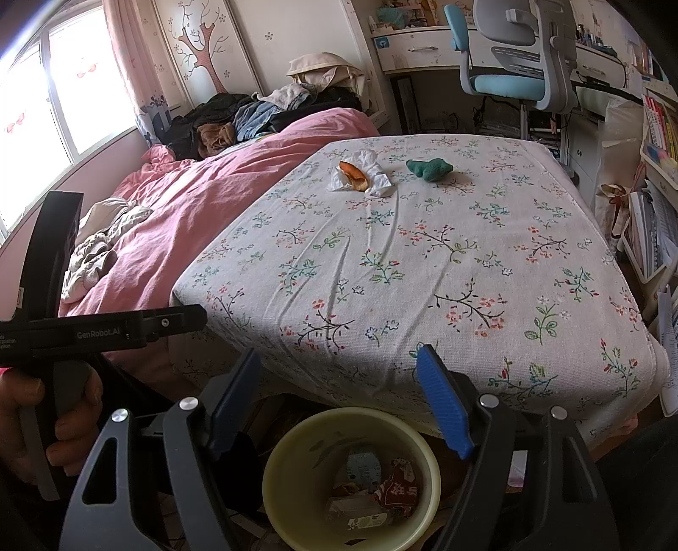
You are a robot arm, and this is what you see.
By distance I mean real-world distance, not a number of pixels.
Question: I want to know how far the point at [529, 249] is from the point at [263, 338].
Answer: 9.7 inches.

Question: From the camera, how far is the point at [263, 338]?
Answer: 8.6 inches.

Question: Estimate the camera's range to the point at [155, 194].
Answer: 28.4 inches.

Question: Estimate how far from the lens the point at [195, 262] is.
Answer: 12.4 inches.

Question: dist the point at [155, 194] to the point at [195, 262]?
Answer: 26.8 inches.

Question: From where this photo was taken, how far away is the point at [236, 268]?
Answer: 10.9 inches.

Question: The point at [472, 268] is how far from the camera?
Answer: 7.4 inches.

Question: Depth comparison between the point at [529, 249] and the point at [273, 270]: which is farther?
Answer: The point at [273, 270].

